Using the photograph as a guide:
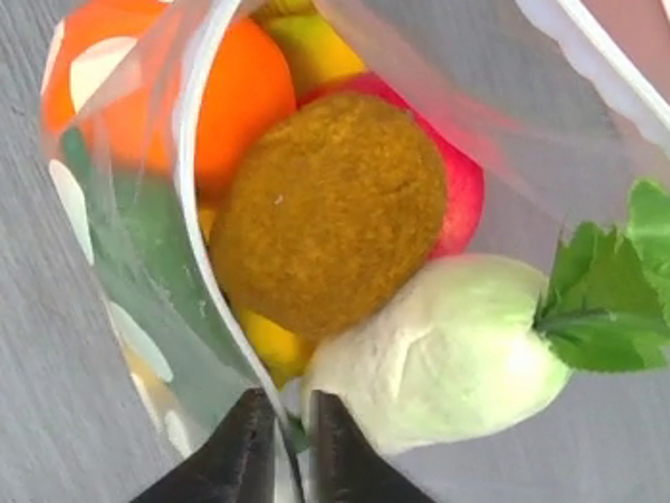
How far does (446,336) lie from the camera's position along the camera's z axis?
18.4 cm

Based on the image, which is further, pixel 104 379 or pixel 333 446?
pixel 104 379

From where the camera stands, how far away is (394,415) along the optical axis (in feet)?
0.644

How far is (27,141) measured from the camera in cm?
34.2

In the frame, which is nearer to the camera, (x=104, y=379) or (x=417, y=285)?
(x=417, y=285)

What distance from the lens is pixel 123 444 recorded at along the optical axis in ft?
1.199

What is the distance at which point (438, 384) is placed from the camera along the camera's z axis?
0.186 metres

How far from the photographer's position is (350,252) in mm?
193

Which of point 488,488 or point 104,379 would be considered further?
point 488,488

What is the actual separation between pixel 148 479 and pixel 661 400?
30.1 cm

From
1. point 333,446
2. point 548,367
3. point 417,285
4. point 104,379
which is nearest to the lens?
point 333,446

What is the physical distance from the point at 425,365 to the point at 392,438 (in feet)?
0.096

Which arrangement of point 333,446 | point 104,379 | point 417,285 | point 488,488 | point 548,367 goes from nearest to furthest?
point 333,446
point 548,367
point 417,285
point 104,379
point 488,488

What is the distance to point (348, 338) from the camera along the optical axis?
0.677ft

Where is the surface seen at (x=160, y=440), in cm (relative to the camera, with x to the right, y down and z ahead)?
(-8.9, 9.6, 37.1)

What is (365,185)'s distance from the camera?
0.192 m

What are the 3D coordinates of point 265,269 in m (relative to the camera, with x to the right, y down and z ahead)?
(-0.018, 0.005, 0.194)

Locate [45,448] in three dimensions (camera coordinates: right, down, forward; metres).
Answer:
(-0.142, 0.096, 0.356)

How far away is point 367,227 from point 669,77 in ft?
0.740

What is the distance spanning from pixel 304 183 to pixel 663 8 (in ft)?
0.725

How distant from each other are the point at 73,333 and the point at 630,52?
11.73 inches

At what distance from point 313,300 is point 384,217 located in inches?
1.10

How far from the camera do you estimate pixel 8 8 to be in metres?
0.336
